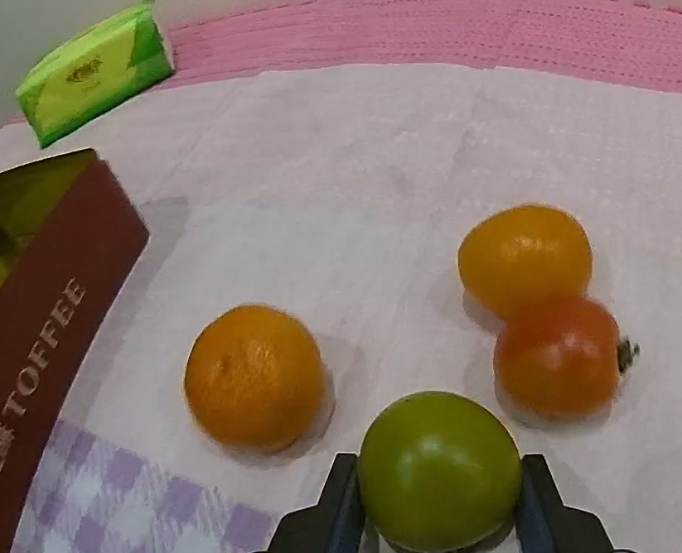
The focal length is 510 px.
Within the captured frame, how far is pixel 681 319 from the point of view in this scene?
0.13m

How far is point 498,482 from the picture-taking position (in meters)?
0.09

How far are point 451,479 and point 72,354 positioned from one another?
0.531ft

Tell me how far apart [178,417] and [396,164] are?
0.13 m

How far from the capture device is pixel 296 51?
0.34 m

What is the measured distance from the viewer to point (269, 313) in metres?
0.14

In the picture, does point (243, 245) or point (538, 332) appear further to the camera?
point (243, 245)

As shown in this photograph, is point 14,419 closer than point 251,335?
No

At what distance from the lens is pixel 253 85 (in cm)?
31.8

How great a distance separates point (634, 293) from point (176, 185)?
21.9 cm

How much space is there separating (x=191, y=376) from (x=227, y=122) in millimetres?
197

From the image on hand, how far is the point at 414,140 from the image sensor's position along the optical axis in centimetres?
22.6

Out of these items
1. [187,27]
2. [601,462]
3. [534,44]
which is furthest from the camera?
[187,27]

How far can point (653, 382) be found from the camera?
4.80 inches

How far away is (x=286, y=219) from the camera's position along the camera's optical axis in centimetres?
21.0

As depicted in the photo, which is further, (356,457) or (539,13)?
(539,13)

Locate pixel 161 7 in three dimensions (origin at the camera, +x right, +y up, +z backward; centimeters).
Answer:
(-21.0, 29.8, -48.7)

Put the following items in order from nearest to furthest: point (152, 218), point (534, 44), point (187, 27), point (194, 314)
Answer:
1. point (194, 314)
2. point (152, 218)
3. point (534, 44)
4. point (187, 27)

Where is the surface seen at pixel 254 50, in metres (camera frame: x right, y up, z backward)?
(-0.072, 0.175, -0.368)

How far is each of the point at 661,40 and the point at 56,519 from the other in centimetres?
39.9

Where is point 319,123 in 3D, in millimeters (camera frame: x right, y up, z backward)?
(-13, 79, -257)

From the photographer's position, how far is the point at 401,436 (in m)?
0.10

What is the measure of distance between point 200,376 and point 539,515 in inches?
3.55
